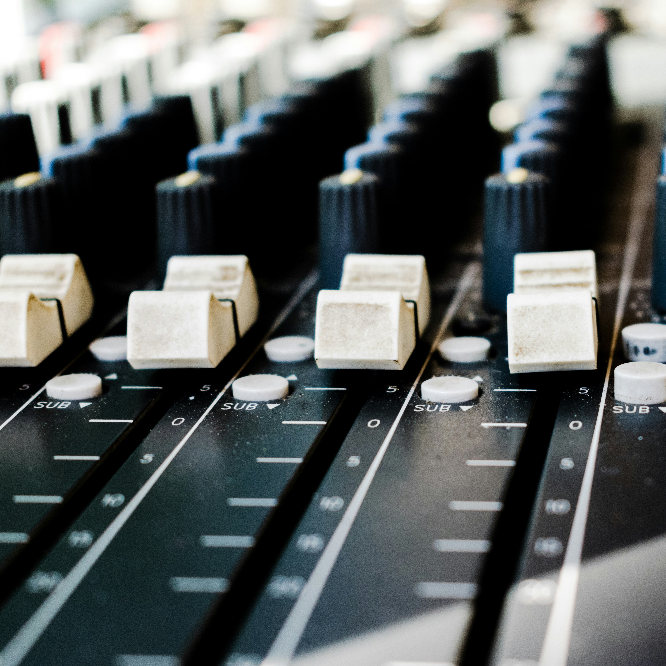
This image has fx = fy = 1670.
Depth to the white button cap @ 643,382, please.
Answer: Roughly 20.8 centimetres.
